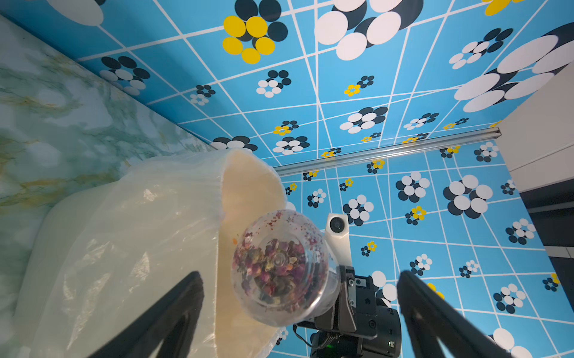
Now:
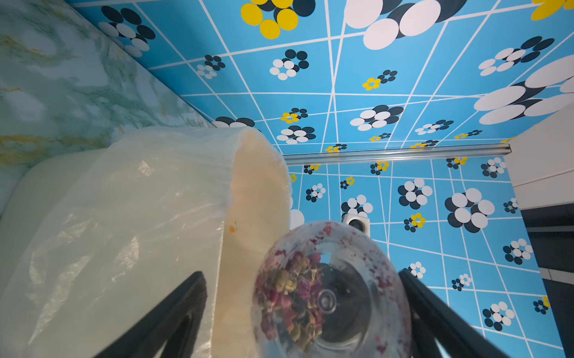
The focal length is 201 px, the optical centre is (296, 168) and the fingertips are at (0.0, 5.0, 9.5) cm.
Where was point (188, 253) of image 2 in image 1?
[190, 261]
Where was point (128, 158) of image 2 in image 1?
[133, 188]
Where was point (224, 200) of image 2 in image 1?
[217, 213]
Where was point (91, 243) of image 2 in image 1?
[110, 262]
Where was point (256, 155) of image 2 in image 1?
[245, 172]
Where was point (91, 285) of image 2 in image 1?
[113, 297]
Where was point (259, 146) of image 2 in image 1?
[248, 163]
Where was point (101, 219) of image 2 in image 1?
[117, 241]
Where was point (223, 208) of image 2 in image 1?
[216, 221]
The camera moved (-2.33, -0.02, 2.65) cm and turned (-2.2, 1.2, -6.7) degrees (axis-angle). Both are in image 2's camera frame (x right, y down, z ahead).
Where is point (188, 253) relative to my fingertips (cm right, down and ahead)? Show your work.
Match in image 1: (190, 261)
Lens distortion: small, but non-square pixels can throw off triangulation
Estimated depth ~ 13.7 cm
Right of the camera ~ -7.4 cm
Down from the camera ~ 5.4 cm
From the fingertips = (right, down, depth) - fingertips = (-7.4, 5.4, 13.7) - (0.0, 5.0, 9.5) = (-7.4, 0.4, 4.2) cm
Would the fingertips close on that exact spot? no
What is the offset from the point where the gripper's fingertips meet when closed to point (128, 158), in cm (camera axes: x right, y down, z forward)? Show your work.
Match in image 1: (133, 188)
Lens distortion: small
Without the rotation = (133, 188) rotated by (2.2, -1.2, 6.7) degrees = (125, 161)
Parallax in x = 125 - 128 = -3 px, too small to triangulate
Estimated depth ~ 13.9 cm
Right of the camera = (x - centre x) * depth / focal length = (128 - 296) * 13.9 / 201 = -11.6 cm
Down from the camera = (y - centre y) * depth / focal length = (158 - 168) * 13.9 / 201 = -0.7 cm
From the fingertips = (right, down, depth) - fingertips = (-11.6, -0.7, 13.9) - (0.0, 5.0, 9.5) = (-11.6, -5.7, 4.4) cm
Would the fingertips close on that exact spot? no
